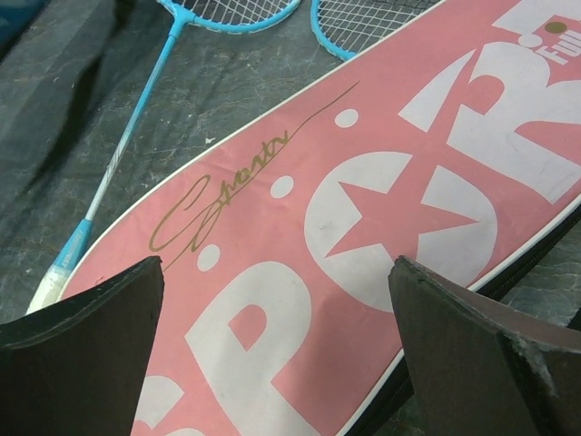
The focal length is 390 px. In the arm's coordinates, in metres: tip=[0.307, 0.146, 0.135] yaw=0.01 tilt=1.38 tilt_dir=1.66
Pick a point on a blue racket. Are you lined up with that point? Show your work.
Blue racket: pixel (353, 23)
Spot straight below the gripper: (319, 303)
Offset right in the picture ≈ 0.030 m
Offset up in the picture ≈ 0.273 m
Picture right, in the arm's axes = (cos(yaw), sin(yaw)) = (cos(0.01), sin(0.01)) = (1.000, 0.010)
Picture up, in the arm's axes = (-sin(yaw), cos(yaw)) = (-0.010, 1.000)
Move = offset right × picture right + offset up × picture up = 0.030 × (1.000, 0.010) + 0.273 × (-0.010, 1.000) = (0.027, 0.273) m
New position = tip + move = (0.307, 0.146) + (0.027, 0.273) = (0.334, 0.419) m
Distance to move = √(0.027² + 0.273²) = 0.274 m
Lined up (within 0.02 m)? 0.274 ≥ 0.02, so no
